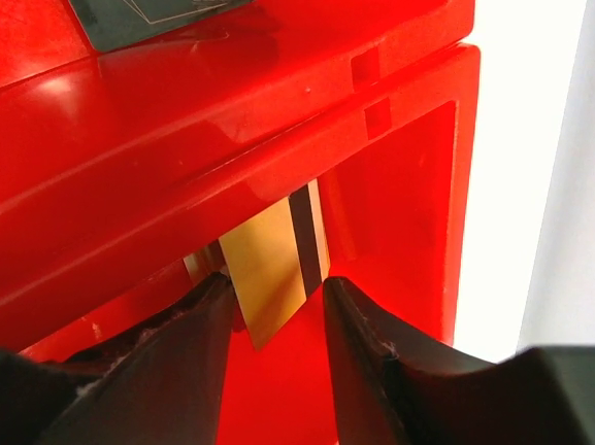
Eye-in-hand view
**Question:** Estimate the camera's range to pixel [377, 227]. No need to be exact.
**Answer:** 15 centimetres

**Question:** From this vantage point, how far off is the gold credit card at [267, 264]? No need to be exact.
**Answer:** 14 centimetres

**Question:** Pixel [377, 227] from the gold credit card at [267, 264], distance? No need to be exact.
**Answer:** 5 centimetres

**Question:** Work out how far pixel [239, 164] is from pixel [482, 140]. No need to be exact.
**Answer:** 23 centimetres

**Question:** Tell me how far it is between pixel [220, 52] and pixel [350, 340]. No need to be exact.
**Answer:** 7 centimetres

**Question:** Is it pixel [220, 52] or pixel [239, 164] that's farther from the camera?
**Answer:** pixel [220, 52]

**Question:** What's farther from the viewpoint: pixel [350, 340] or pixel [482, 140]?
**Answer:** pixel [482, 140]

